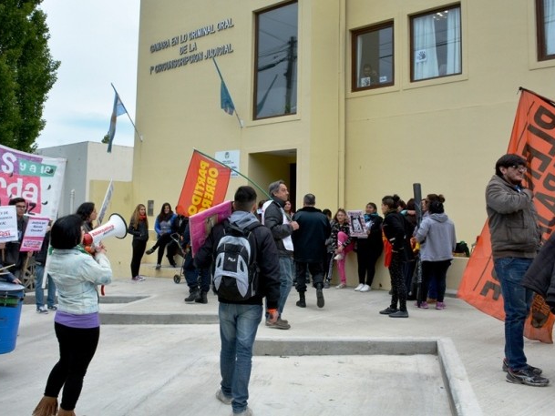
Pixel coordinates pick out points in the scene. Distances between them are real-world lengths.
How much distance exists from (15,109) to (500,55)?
14.3m

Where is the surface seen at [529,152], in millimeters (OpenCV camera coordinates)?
(3009, -667, 6601)

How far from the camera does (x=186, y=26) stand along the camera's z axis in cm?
1528

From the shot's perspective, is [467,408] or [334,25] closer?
[467,408]

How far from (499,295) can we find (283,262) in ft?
8.95

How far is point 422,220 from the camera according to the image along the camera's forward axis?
364 inches

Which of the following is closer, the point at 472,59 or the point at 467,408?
the point at 467,408

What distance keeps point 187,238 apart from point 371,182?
4.63m

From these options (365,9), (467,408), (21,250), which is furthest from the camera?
(365,9)

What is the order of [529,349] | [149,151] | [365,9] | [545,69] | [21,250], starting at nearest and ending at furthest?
[529,349], [21,250], [545,69], [365,9], [149,151]

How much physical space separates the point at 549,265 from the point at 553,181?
2386mm

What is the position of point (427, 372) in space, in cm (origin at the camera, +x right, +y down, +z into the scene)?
(155, 171, 565)

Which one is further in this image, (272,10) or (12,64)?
(12,64)

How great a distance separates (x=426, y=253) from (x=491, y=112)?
12.6ft

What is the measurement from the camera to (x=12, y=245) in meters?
8.00

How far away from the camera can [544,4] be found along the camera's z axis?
10.8 metres

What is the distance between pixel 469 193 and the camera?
1123 centimetres

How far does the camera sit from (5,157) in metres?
8.25

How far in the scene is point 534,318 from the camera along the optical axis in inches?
245

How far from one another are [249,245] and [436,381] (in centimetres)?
247

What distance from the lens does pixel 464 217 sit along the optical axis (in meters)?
11.3

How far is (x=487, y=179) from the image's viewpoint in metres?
11.1

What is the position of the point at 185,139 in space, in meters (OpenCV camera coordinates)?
(-2.59, -1.92, 15.01)
